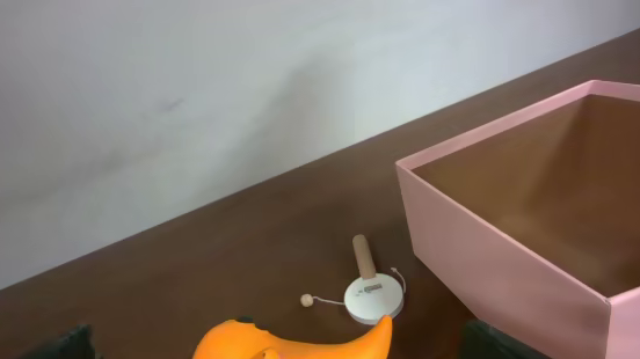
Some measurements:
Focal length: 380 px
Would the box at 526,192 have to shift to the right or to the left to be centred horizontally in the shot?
left
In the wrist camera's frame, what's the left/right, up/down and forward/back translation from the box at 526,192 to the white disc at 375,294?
left 152 mm / down 89 mm / back 31 mm
